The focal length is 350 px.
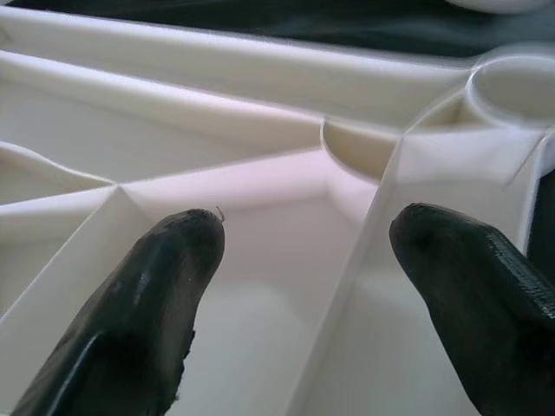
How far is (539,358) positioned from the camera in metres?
0.055

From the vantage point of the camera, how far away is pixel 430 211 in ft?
0.282

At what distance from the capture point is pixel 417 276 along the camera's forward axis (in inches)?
3.58

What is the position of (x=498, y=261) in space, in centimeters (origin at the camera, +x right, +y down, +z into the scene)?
(4.0, 1.0, 6.5)

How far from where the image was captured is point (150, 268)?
0.213 feet

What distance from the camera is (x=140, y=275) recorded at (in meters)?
0.063

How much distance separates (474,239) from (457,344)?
0.074ft

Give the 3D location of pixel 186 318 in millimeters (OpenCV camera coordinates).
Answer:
(-20, 23, 74)

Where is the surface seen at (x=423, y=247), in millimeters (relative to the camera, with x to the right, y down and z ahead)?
(35, 10, 87)

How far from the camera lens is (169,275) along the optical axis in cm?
6.7

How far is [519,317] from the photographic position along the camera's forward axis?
0.188 ft

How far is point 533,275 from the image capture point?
6.2cm

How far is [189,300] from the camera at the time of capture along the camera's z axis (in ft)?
0.252

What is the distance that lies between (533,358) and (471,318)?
0.013 meters

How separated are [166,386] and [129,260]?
25mm

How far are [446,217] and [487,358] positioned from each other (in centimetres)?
3.0

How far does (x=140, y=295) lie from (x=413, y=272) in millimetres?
67
